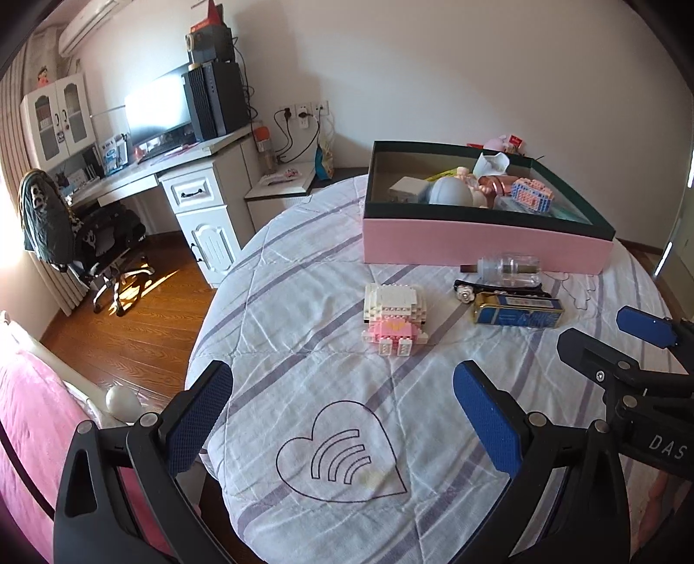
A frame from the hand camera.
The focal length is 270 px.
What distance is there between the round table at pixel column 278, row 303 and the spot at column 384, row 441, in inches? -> 5.1 inches
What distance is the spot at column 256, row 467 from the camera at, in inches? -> 4.6 inches
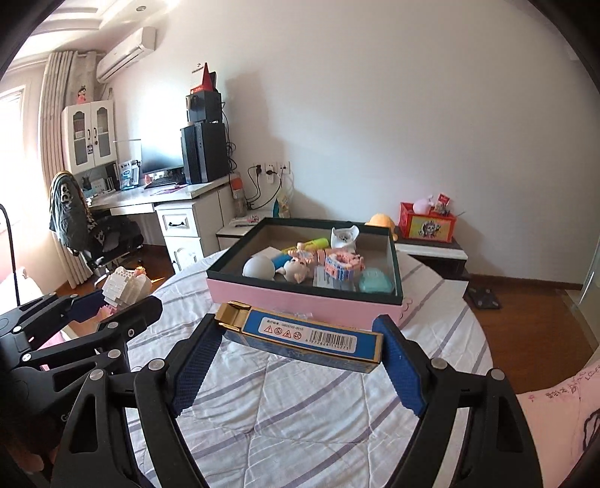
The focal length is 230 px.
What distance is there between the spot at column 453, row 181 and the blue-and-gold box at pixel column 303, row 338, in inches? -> 62.5 inches
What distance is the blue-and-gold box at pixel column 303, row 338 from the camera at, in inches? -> 3.9 inches
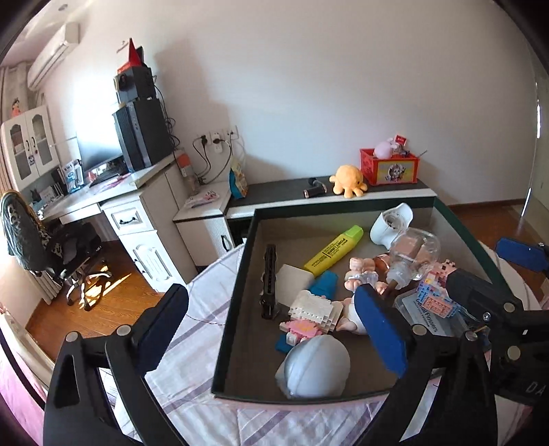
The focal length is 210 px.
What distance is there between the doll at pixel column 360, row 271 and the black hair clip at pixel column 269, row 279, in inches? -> 3.5 inches
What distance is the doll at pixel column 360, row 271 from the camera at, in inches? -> 7.3 inches
